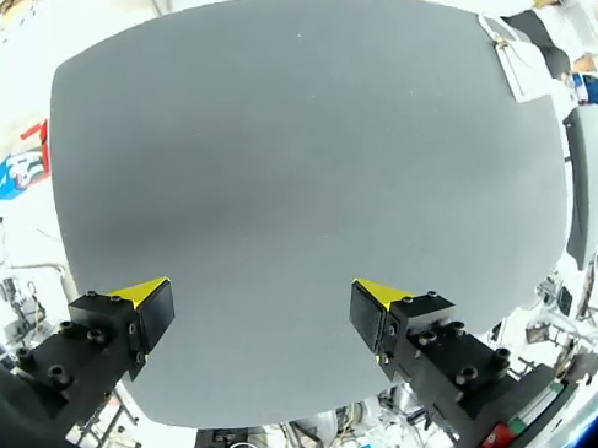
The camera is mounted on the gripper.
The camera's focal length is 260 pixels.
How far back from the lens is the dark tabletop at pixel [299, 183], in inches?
About 12.7 inches
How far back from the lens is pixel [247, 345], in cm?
About 34.1 centimeters
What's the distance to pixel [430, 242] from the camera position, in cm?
About 36.7 centimeters
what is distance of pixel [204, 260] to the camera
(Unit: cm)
About 31.6 centimeters
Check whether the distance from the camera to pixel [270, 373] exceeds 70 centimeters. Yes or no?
No
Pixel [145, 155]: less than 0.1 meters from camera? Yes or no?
No
